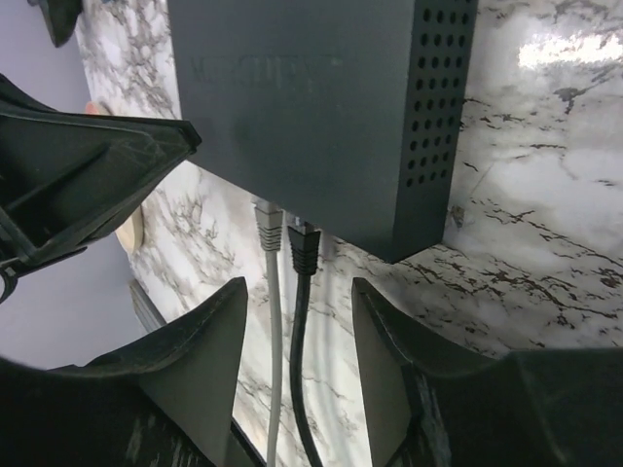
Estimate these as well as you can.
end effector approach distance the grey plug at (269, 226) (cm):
4
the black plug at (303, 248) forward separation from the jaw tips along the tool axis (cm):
2
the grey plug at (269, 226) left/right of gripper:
left
